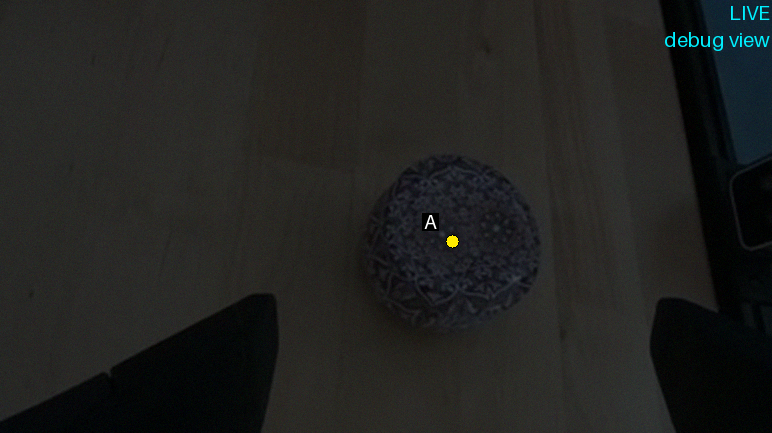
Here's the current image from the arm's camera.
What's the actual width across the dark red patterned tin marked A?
6.7 cm
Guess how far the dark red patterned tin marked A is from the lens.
23.1 cm
